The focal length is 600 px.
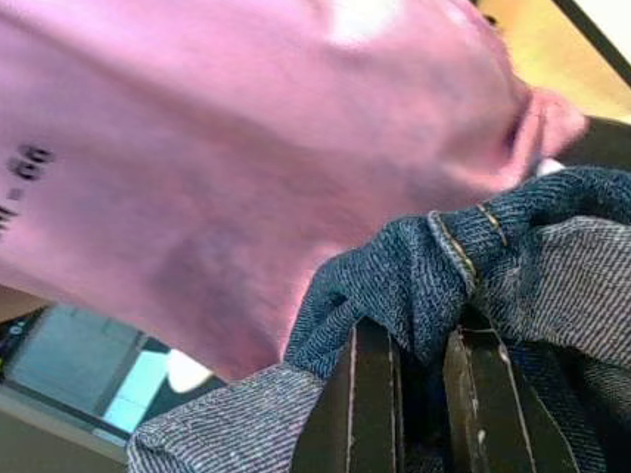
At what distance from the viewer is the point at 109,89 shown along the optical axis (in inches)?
10.95

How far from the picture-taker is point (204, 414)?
0.360ft

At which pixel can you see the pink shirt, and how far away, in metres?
[196,114], 0.287 metres

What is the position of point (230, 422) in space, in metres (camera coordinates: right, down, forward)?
(-0.015, 0.032, 0.106)

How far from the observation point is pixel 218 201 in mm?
321

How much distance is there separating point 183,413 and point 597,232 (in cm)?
7.9

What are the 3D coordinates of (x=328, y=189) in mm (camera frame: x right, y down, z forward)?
(7, -25, 317)

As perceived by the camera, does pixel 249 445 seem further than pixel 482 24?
No

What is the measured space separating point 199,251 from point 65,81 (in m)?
0.113

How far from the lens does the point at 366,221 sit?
0.331 meters

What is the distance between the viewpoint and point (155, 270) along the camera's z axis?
13.61 inches

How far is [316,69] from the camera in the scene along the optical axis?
28.9cm

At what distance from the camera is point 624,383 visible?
10.0 cm

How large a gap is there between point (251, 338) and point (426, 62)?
0.657 ft

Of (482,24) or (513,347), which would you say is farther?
(482,24)

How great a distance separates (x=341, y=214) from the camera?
0.328m

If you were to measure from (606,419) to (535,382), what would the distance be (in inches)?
0.71
